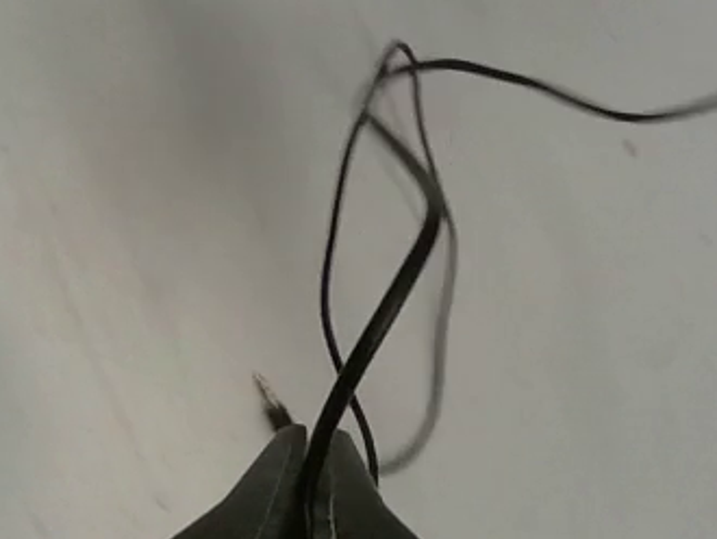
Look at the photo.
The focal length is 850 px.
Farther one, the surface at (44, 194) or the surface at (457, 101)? the surface at (457, 101)
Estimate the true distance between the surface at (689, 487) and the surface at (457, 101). 26.3 cm
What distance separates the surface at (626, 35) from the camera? 43.3 cm
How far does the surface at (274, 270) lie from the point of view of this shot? 34.7 cm
